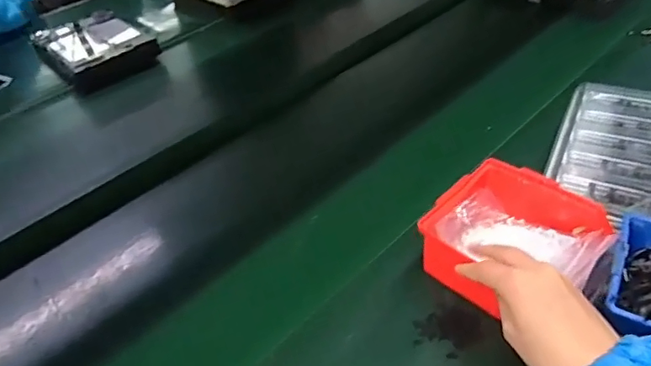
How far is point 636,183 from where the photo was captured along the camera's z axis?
496 millimetres

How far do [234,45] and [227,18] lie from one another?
2.06 inches

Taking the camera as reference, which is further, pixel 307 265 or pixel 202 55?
pixel 202 55

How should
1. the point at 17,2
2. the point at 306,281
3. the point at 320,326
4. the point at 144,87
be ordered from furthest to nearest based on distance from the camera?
the point at 17,2, the point at 144,87, the point at 306,281, the point at 320,326

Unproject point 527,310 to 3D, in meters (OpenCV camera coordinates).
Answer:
(0.137, 0.086, 0.348)

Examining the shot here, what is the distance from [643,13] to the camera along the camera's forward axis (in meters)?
0.799

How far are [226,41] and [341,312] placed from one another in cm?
68.3

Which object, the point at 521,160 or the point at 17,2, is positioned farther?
the point at 17,2

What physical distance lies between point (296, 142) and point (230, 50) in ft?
1.072

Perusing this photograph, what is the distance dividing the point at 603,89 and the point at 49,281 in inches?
26.48

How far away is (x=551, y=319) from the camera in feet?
1.115

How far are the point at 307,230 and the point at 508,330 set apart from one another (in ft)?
0.829

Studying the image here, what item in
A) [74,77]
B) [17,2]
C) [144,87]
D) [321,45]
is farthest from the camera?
[321,45]

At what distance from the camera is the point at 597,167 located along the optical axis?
52.1 cm

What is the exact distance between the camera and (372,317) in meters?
0.478

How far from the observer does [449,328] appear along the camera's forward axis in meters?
0.456

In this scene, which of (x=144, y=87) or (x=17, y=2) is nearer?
(x=144, y=87)

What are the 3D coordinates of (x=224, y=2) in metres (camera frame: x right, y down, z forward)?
(-0.186, -0.333, 0.945)

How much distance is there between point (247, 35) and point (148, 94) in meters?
0.225

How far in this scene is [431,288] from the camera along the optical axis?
0.490m

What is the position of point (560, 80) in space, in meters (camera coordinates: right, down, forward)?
(0.338, -0.148, 0.728)

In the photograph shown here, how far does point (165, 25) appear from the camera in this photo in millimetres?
1017

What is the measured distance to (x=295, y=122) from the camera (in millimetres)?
805
